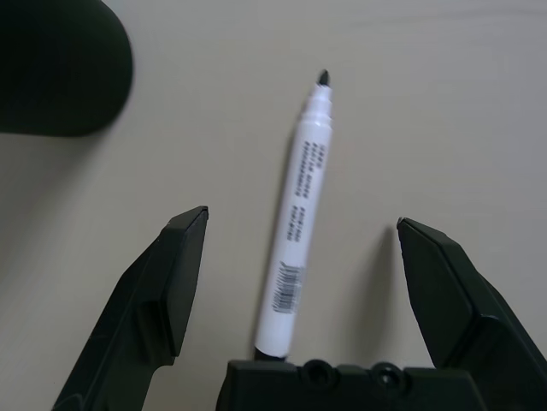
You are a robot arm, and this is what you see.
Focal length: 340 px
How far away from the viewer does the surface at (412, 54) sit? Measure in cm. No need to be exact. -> Around 13 centimeters.
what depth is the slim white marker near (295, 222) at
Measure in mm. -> Around 135 millimeters.
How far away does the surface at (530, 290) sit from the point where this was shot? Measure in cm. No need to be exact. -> Around 13 centimeters.
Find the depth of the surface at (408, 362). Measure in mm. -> Around 138 millimeters.
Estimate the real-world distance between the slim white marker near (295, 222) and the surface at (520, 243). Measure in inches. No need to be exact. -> Around 3 inches.
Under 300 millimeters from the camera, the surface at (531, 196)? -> Yep.
